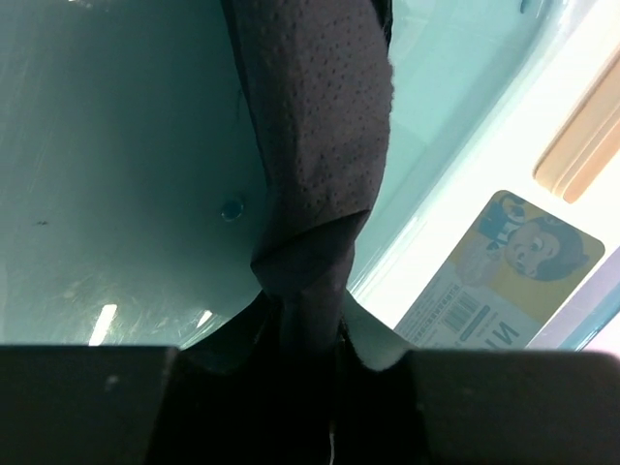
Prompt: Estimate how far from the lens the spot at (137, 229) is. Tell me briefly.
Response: 10.5 cm or so.

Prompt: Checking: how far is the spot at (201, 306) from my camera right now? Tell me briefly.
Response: 13.8 cm from the camera.

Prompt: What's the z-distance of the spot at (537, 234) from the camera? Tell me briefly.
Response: Approximately 15.9 cm.

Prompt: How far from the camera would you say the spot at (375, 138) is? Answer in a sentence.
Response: I'd say 8.9 cm.

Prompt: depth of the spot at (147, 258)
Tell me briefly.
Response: 11.2 cm.

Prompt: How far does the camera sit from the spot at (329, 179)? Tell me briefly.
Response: About 8.5 cm.

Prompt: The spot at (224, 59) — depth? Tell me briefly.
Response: Somewhere near 9.2 cm.

